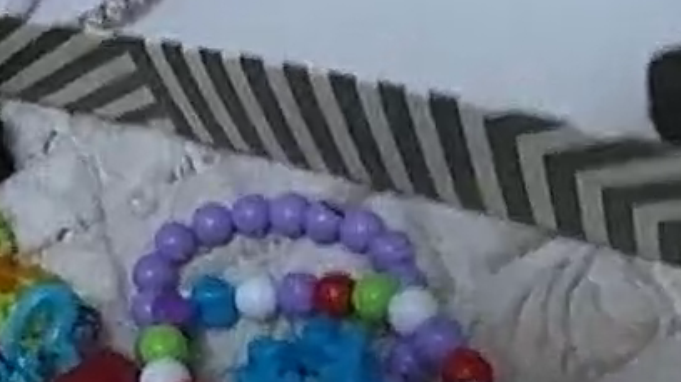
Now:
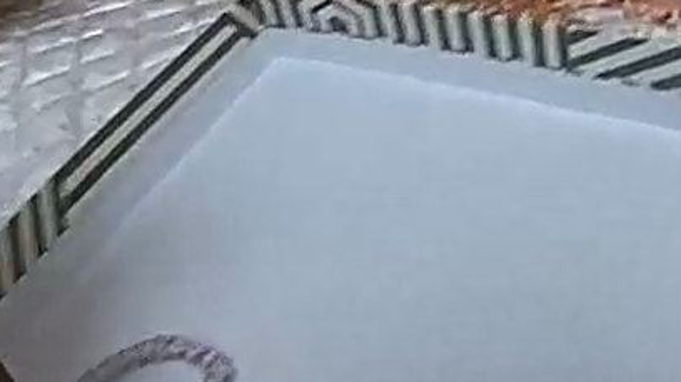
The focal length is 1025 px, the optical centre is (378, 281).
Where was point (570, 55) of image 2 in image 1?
out of view
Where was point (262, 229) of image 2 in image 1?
out of view
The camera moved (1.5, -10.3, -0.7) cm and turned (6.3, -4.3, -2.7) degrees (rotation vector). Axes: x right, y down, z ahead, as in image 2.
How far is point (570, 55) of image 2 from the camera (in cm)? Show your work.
Same point in image 1: out of view, so can't triangulate
Estimated depth ≈ 35.5 cm
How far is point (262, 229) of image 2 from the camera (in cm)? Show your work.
Same point in image 1: out of view, so can't triangulate
Estimated depth ≈ 36.7 cm
